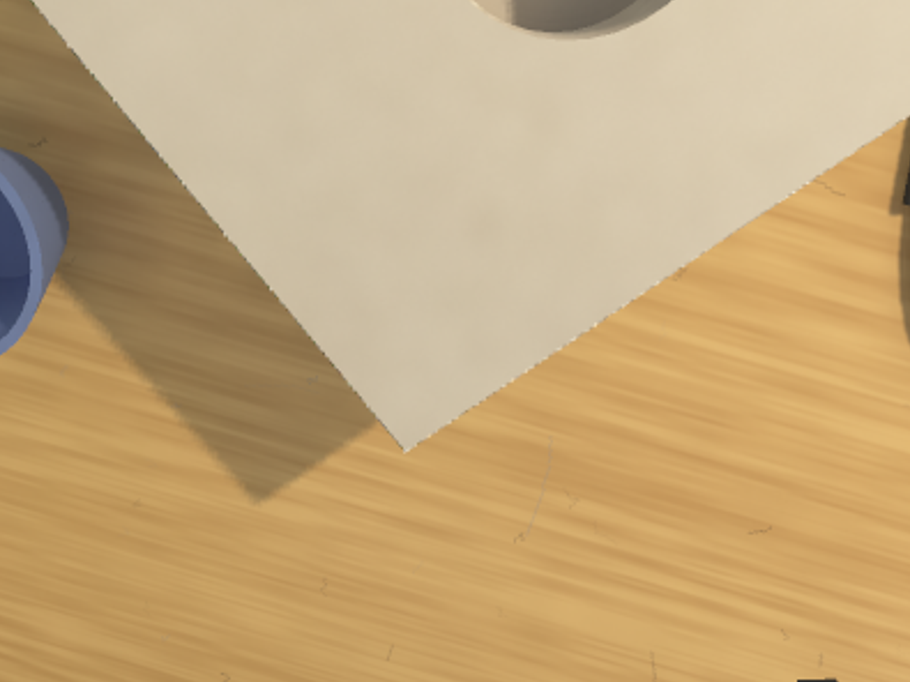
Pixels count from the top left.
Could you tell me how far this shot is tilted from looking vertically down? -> ~19 degrees
